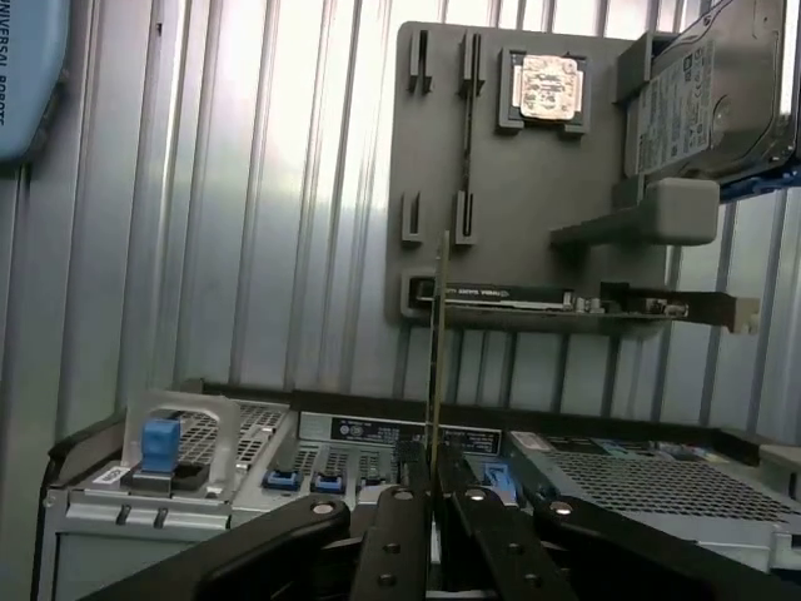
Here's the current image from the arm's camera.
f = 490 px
what is distance of the processor chip @ (548, 78) to the camera
approx. 34.0 centimetres
narrower than 6 centimetres, the processor chip @ (548, 78)? Yes or no?
yes
